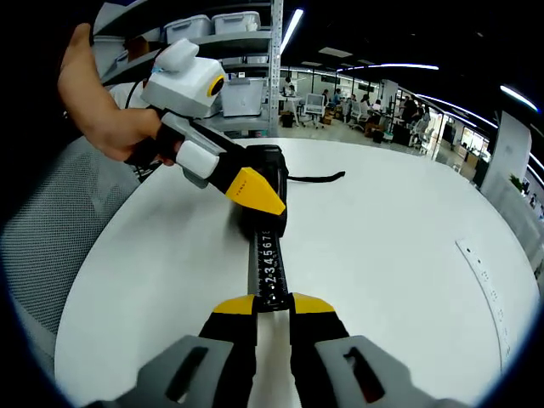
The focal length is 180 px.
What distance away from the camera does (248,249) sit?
18.4 cm

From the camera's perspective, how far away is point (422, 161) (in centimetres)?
51.6

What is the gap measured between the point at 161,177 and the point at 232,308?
0.339 m

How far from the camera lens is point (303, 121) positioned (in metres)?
3.917

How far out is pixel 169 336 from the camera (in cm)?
10.1

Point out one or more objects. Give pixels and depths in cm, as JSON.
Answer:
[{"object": "blade", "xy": [269, 259], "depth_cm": 14.1}]

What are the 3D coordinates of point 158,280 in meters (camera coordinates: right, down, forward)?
(-0.116, 0.070, 0.143)

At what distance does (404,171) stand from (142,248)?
577mm

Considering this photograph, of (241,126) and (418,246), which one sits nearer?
(418,246)

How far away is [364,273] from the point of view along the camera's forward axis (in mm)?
159

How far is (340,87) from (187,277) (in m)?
6.435

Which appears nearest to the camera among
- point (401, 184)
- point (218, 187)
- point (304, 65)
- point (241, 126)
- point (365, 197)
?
point (218, 187)

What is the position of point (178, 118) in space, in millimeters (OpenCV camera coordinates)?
(-84, -80, 127)

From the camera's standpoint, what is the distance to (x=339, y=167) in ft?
1.186

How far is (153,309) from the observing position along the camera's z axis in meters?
0.117

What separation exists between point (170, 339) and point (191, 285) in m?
0.058

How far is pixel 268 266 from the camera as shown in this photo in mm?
135

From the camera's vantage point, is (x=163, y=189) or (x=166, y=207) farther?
(x=163, y=189)
